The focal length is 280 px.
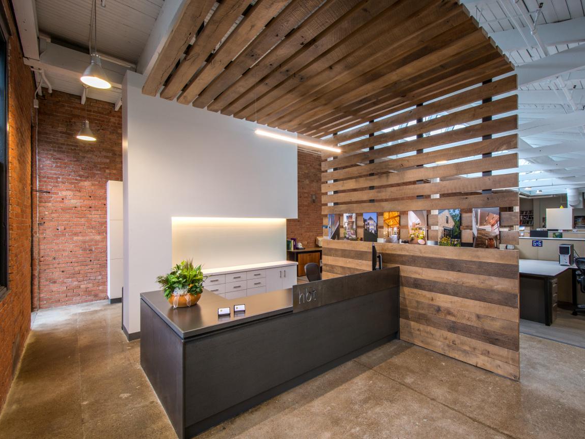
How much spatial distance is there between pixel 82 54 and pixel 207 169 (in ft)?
8.33

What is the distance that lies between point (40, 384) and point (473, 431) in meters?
4.20

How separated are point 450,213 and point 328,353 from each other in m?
2.24

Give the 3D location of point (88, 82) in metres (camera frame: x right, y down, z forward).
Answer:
(-2.26, -1.51, 3.08)

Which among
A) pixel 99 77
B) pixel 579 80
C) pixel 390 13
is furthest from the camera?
pixel 579 80

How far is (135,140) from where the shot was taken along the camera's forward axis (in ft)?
13.8

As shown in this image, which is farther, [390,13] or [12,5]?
[12,5]

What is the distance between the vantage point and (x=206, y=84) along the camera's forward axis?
11.6 feet

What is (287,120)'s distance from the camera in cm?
458

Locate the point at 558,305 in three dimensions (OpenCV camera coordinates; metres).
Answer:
(5.40, 1.75, 5.80)

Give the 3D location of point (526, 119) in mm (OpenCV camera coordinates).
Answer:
(6040, -2578, 7352)

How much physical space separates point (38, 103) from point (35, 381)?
5.10m

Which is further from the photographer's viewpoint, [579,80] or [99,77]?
[579,80]

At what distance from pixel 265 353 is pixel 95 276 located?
17.6ft

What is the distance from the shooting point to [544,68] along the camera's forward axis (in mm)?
4084

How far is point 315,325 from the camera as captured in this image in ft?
9.63

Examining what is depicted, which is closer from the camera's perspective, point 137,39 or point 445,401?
point 445,401

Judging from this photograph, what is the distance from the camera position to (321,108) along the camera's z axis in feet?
13.4

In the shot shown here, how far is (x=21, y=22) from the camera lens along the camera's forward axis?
10.7 feet

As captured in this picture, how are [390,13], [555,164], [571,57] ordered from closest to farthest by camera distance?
1. [390,13]
2. [571,57]
3. [555,164]

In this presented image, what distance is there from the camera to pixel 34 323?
4728 millimetres

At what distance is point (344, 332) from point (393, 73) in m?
2.96

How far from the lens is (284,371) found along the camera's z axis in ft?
8.81
